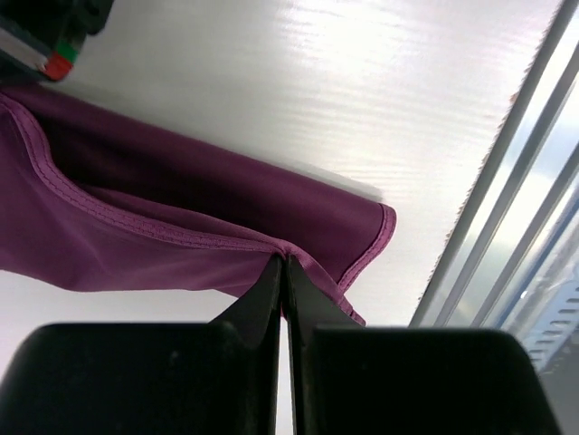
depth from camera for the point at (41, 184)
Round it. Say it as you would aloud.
Fifteen centimetres.

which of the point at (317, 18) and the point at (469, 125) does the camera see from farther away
The point at (469, 125).

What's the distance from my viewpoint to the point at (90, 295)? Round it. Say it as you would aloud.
Twenty centimetres.

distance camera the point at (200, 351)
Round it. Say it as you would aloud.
Three centimetres.

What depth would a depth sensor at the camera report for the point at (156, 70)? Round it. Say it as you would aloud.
Fourteen centimetres.

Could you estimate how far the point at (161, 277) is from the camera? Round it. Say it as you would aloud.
Eighteen centimetres.

